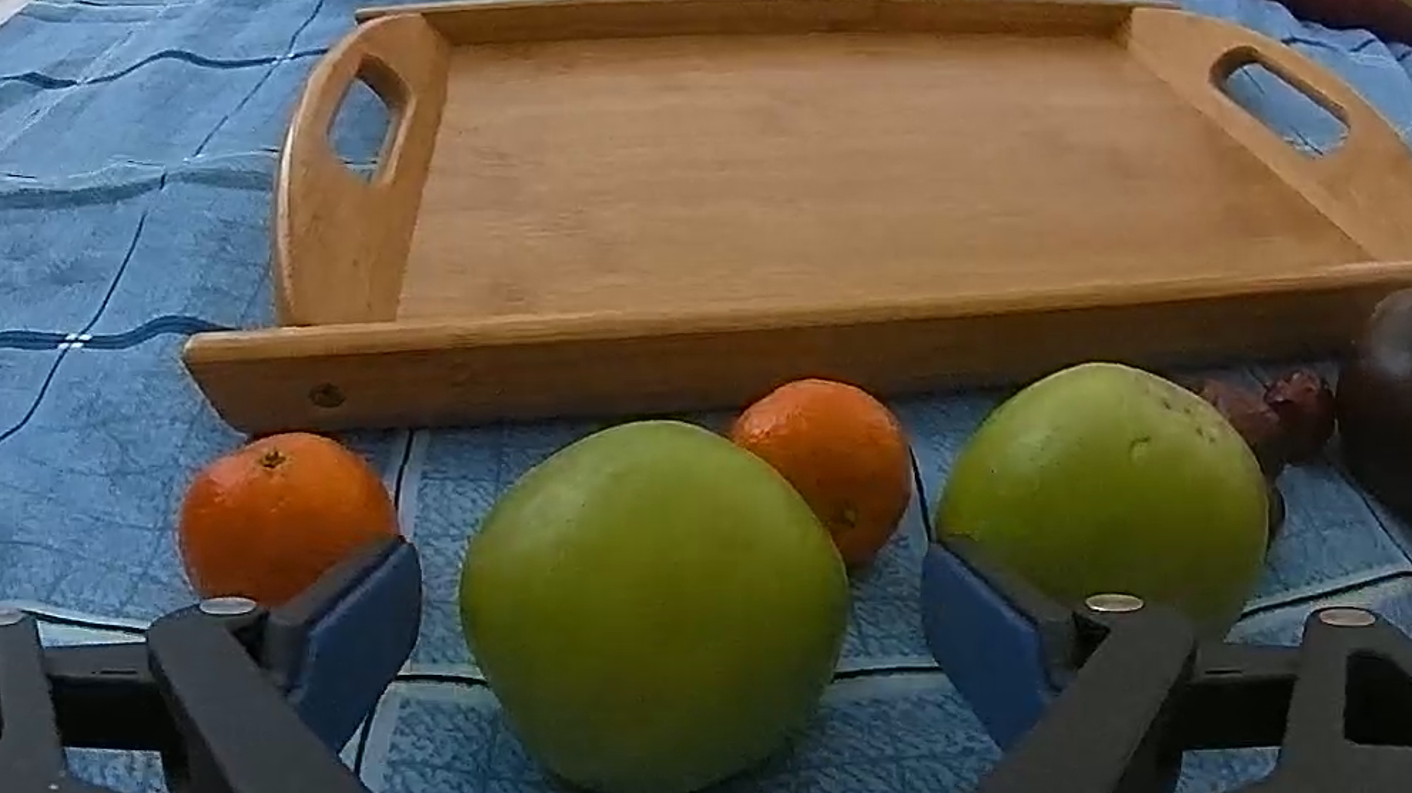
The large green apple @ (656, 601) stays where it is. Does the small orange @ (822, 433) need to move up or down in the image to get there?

Down.

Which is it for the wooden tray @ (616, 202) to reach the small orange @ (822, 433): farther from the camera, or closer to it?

Closer.

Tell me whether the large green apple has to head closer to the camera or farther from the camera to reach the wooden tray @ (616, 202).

Farther.

